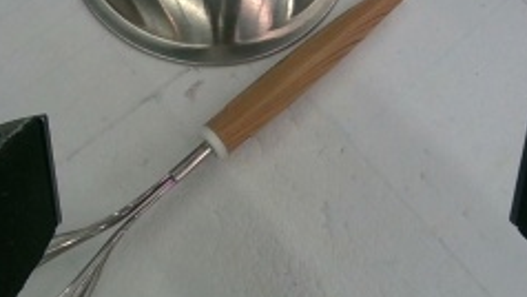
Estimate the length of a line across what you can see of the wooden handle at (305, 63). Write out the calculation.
Physical span ≈ 1.6 cm
Edge pixels: (295, 51), (318, 78)
Span in the image = √((318 − 295)² + (78 − 51)²) = 35 px
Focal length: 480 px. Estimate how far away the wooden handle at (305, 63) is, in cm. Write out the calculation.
Distance = focal length × physical span ÷ span in the image = 480 × 1.6 ÷ 35 = 21.9 cm
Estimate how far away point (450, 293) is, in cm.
20.5
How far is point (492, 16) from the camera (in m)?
0.24
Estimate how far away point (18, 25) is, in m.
0.23
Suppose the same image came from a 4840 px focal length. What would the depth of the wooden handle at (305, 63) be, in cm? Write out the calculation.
Distance = focal length × physical span ÷ span in the image = 4840 × 1.6 ÷ 35 = 221.3 cm
